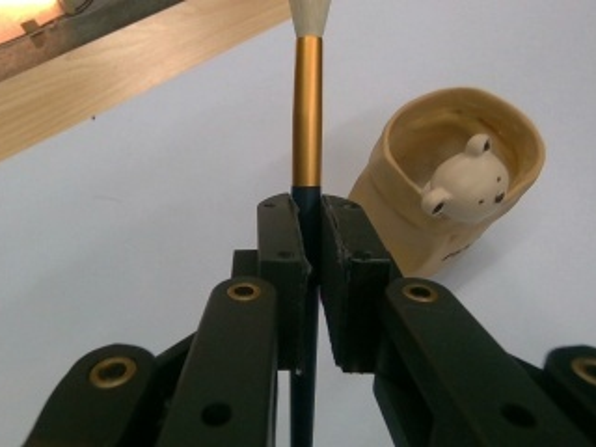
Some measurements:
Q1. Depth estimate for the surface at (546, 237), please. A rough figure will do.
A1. The z-distance from the camera to the surface at (546, 237) is 26 centimetres.

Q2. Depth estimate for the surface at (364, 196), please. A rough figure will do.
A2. The z-distance from the camera to the surface at (364, 196) is 21 centimetres.

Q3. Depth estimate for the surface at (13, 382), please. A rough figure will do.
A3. The z-distance from the camera to the surface at (13, 382) is 20 centimetres.

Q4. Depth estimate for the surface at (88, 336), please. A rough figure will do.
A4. The z-distance from the camera to the surface at (88, 336) is 21 centimetres.

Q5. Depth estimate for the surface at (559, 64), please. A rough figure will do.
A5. The z-distance from the camera to the surface at (559, 64) is 33 centimetres.

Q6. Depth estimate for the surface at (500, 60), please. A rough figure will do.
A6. The z-distance from the camera to the surface at (500, 60) is 33 centimetres.

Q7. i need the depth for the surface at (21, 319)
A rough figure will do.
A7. Relative to the camera, the surface at (21, 319) sits at a depth of 21 centimetres.

